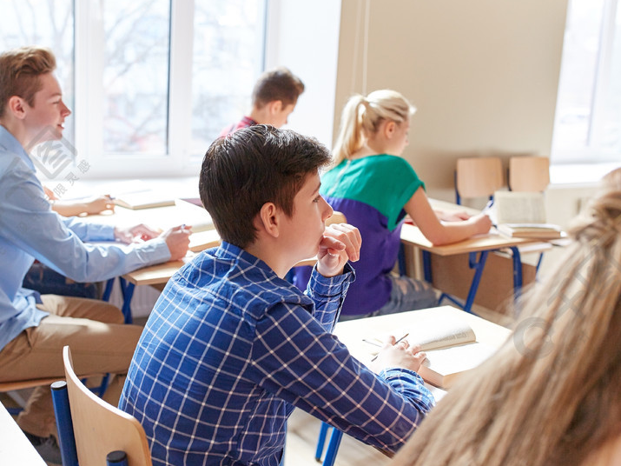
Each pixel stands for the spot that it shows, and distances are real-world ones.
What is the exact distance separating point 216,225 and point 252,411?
312 millimetres

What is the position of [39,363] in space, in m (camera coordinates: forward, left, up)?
(2.18, 0.78, -0.38)

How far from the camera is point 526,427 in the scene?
617mm

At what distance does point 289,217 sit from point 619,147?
5.21 metres

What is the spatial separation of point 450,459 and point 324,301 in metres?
0.92

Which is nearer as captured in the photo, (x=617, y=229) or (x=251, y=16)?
(x=617, y=229)

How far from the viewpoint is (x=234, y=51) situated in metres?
4.01

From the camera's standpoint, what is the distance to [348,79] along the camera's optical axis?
391 cm

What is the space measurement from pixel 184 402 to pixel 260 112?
243 centimetres

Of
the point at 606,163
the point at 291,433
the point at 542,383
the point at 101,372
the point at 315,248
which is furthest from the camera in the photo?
the point at 606,163

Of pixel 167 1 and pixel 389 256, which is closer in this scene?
pixel 389 256

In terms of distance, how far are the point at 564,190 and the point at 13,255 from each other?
3.67 m

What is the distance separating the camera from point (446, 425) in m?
0.68

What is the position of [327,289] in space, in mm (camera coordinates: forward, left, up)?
(1571, -34, -117)

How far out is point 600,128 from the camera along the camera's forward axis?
5.59 m

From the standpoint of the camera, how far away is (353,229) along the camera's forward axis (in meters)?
1.63

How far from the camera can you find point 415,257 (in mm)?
4054

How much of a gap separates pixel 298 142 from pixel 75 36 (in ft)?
8.66

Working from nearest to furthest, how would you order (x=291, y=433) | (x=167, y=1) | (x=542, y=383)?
1. (x=542, y=383)
2. (x=291, y=433)
3. (x=167, y=1)

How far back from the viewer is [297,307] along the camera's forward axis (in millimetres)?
1136

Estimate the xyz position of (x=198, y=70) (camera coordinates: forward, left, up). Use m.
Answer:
(3.92, 0.57, 0.83)

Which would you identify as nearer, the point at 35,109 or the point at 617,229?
the point at 617,229

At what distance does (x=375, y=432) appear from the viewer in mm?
1160
